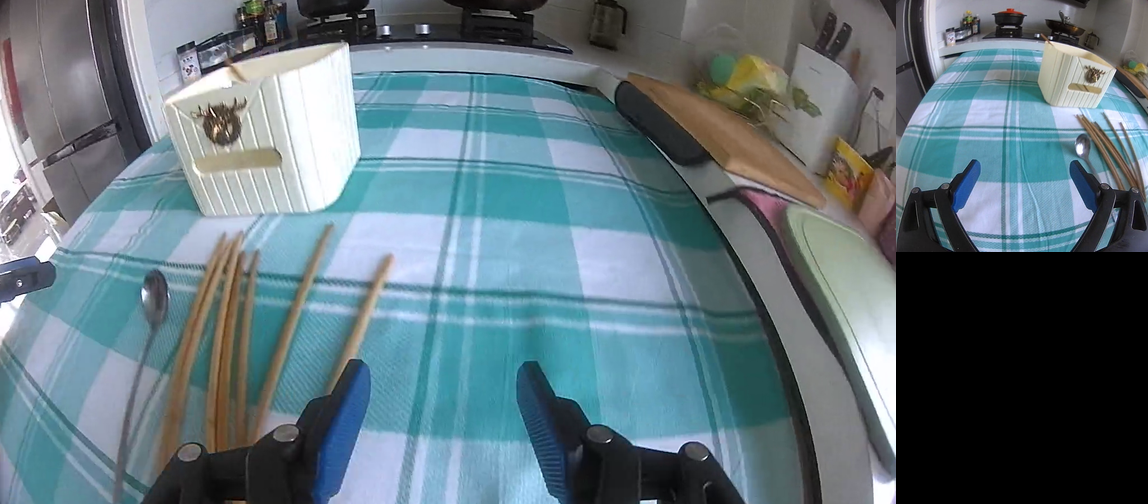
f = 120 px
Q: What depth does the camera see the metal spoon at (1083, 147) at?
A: 17.8 centimeters
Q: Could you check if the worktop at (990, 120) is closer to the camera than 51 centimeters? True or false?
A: true
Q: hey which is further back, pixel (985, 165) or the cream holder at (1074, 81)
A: the cream holder at (1074, 81)
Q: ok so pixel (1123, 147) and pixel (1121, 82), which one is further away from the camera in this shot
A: pixel (1121, 82)
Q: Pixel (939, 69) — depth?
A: 50.1 centimeters
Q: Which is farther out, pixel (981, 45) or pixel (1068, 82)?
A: pixel (981, 45)
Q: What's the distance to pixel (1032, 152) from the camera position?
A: 18.4 centimeters
